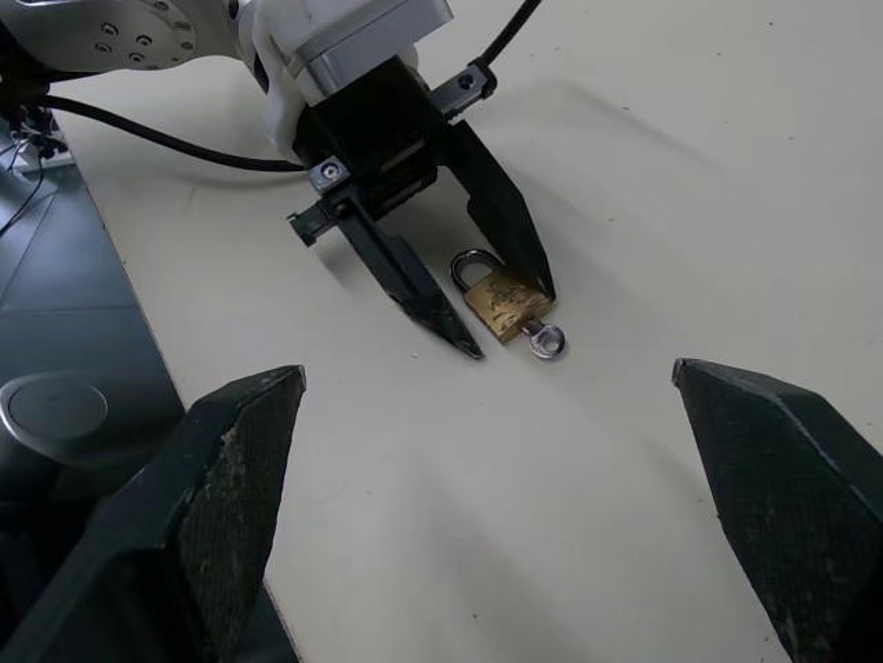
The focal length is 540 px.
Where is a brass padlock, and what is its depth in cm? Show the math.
Location: (504, 303)
Endpoints: (486, 327), (527, 285)
Size in the image = √((527 - 486)² + (327 - 285)²) = 59 px
Actual size ≈ 2.2 cm
Distance = focal length · actual size / size in the image = 540 · 2.2 / 59 = 20.1 cm
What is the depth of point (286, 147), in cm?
19.1
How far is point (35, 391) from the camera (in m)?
0.34
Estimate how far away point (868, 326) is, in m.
0.18
